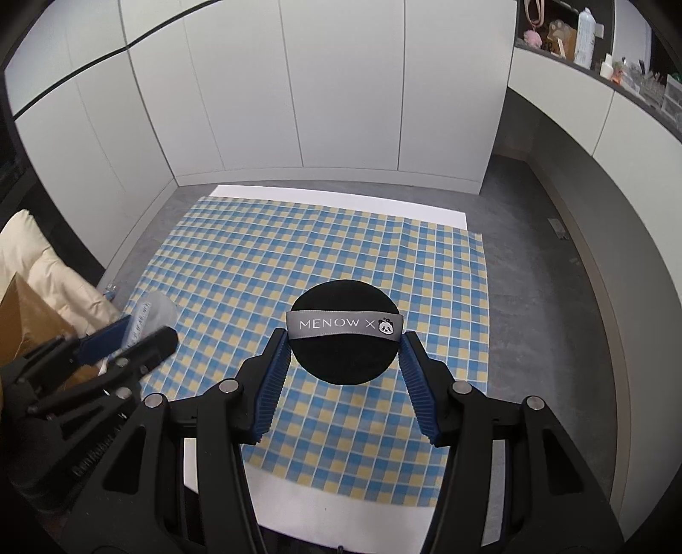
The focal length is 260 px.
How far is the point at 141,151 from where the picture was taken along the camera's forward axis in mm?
1042

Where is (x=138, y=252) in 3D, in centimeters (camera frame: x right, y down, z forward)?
(-107.8, -8.2, 108.8)

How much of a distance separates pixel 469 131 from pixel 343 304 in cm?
116.2

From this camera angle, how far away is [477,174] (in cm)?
110.2

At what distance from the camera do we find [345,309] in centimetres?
11.7

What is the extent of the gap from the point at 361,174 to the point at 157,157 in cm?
121.3

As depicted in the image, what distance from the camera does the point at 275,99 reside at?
3.137 ft

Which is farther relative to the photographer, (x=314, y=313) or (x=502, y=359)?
(x=502, y=359)

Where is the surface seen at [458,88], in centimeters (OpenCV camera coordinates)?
(46.7, -72.1, 79.5)

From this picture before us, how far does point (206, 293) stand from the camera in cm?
36.7

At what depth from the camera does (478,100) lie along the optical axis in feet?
2.65

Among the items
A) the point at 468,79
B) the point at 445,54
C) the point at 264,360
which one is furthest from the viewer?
the point at 468,79

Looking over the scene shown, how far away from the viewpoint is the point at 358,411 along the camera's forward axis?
262 millimetres

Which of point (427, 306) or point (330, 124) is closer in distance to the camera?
point (427, 306)

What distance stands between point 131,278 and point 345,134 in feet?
4.06

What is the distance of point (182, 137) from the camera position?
3.719ft

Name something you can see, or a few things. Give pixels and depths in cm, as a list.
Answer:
- round black powder puff (344, 337): 10.8 cm
- case (151, 317): 13.4 cm

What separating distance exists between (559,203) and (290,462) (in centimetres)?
168.6
